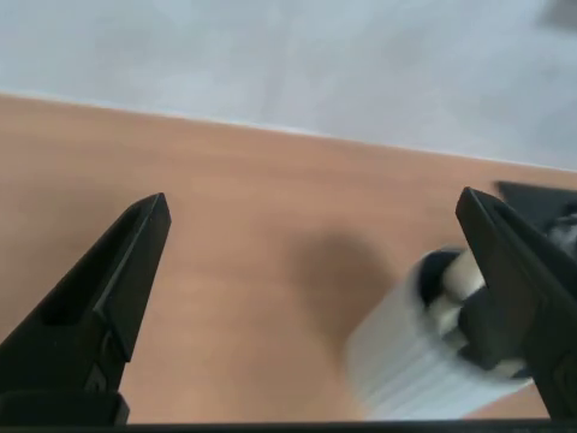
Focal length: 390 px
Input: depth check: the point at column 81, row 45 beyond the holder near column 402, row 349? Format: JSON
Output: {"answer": true}
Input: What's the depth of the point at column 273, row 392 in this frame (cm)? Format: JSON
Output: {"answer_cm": 48}
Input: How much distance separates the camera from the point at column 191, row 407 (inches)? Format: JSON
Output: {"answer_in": 17}
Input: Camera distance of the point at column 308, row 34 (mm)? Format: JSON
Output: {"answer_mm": 663}
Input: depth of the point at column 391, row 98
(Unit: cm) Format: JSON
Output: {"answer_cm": 77}
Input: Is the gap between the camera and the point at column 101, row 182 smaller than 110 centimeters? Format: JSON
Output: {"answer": true}
